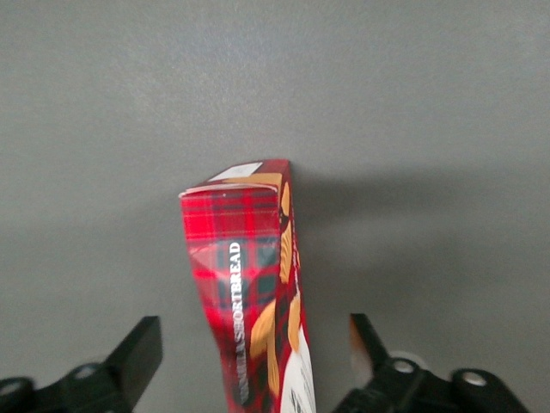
depth of the spot at pixel (x=218, y=356)
(Unit: centimetres) A rough figure will do. Number only. -> 27
depth of the spot at pixel (x=227, y=241)
(Unit: centimetres) A rough figure will do. Number only. -> 13
depth of the spot at pixel (x=12, y=181)
(Unit: centimetres) A rough figure will do. Number only. -> 24
depth of the spot at pixel (x=305, y=194)
(Unit: centimetres) A rough figure will do. Number only. -> 24
depth of the spot at pixel (x=163, y=314)
(Unit: centimetres) A rough figure will do. Number only. -> 26
depth of the spot at pixel (x=423, y=277)
(Unit: centimetres) A rough figure will do. Number only. -> 25
Can you tell how far the spot at pixel (x=14, y=170) is from the camera? (Unit: centimetres) A rough figure will do. Number only. -> 24
From the spot at pixel (x=14, y=170), how far is the spot at pixel (x=218, y=356)? (Unit: centimetres) A rough figure will do. Number only. -> 21
